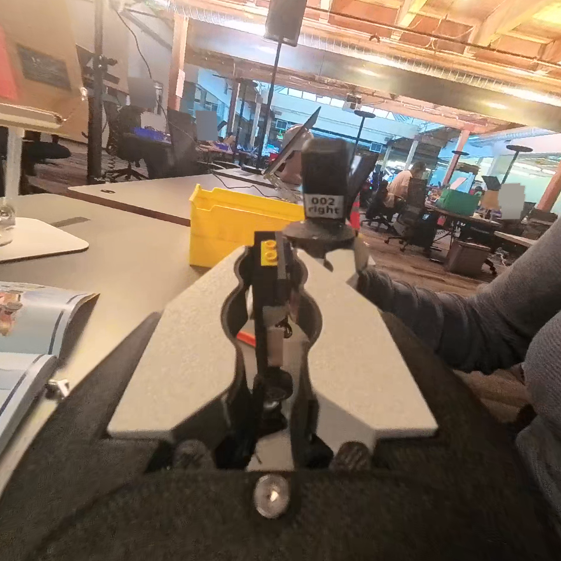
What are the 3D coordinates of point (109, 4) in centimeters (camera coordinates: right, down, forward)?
(-242.8, -390.2, 441.5)

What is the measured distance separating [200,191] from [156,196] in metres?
0.314

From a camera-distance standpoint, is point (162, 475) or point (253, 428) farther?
point (253, 428)

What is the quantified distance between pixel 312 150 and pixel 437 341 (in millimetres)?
275

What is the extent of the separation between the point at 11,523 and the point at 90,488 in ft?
0.037

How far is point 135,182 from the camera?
1.011 metres

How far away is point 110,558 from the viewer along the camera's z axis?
4.3 centimetres

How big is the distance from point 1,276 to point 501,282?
0.588 meters

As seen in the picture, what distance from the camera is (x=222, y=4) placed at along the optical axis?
16.011 ft

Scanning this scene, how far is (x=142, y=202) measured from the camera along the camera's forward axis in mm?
775

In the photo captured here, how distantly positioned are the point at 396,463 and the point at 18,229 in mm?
584

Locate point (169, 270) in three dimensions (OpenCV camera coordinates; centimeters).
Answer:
(-16.4, -1.4, 45.8)

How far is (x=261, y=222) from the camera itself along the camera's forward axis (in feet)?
1.562

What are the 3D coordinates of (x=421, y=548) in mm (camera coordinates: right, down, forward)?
(20, 38, 45)

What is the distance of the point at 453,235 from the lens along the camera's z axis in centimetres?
459.5

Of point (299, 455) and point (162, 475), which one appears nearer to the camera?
point (162, 475)

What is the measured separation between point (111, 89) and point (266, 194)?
6.349 ft

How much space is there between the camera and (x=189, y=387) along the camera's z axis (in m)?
0.071

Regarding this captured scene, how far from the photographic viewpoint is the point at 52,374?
0.232 m

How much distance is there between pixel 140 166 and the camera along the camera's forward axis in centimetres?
453.3
